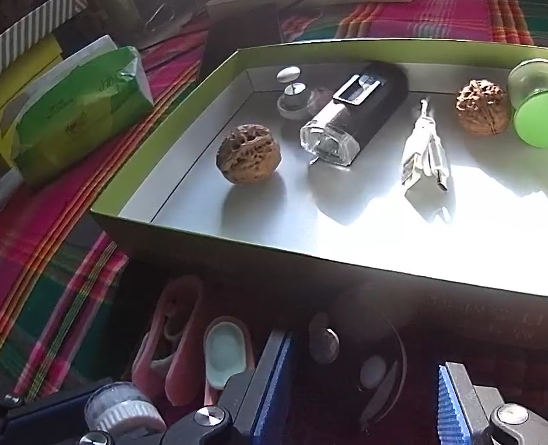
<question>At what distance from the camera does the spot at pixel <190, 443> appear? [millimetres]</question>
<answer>72 mm.</answer>
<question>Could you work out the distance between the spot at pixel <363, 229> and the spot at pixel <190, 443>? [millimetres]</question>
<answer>110 mm.</answer>
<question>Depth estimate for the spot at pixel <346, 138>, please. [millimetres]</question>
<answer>175 mm.</answer>
